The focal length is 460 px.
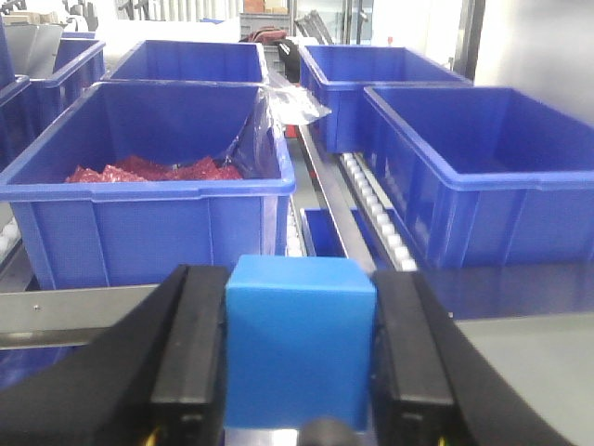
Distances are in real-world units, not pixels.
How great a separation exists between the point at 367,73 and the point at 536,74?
0.495m

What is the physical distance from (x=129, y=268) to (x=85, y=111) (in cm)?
36.9

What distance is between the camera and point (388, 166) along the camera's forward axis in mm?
847

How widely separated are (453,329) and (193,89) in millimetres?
915

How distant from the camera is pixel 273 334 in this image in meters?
0.105

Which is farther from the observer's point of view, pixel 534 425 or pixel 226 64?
pixel 226 64

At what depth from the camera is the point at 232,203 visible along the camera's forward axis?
22.15 inches

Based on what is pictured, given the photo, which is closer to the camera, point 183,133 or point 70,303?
point 70,303

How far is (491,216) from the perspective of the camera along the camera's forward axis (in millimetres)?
612

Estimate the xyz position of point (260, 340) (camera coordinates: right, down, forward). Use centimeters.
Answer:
(-0.6, 3.2, 10.5)

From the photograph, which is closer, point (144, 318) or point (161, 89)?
point (144, 318)

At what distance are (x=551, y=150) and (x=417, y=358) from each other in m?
0.932

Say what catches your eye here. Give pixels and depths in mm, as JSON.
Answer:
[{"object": "blue bin", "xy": [148, 224], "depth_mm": 561}, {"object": "shelf", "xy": [74, 313], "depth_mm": 603}, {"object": "blue block", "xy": [299, 325], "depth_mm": 104}]

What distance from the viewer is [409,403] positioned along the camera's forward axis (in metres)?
0.075

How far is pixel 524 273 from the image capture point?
0.625 meters

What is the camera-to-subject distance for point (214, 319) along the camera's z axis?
0.094 metres

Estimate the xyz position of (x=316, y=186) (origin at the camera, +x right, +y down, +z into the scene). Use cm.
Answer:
(5.8, -3.2, 89.8)

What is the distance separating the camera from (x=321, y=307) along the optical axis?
0.102 metres
